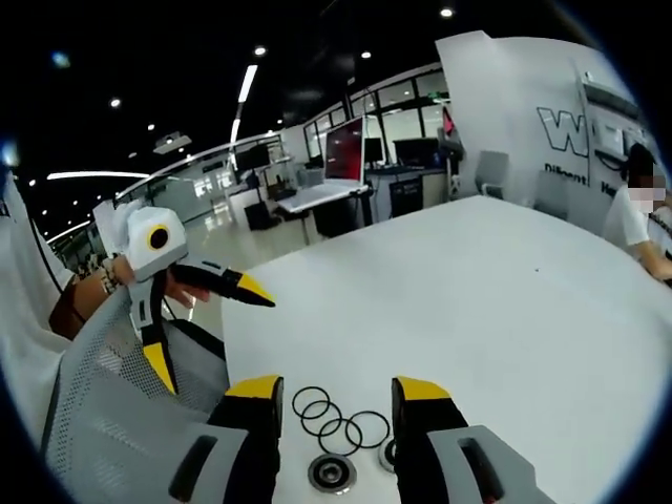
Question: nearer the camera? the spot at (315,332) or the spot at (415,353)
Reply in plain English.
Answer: It looks like the spot at (415,353) is nearer.

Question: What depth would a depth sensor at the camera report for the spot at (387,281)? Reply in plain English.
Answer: Around 0.401 meters.

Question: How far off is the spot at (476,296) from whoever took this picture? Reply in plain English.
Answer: Looks like 0.318 meters.

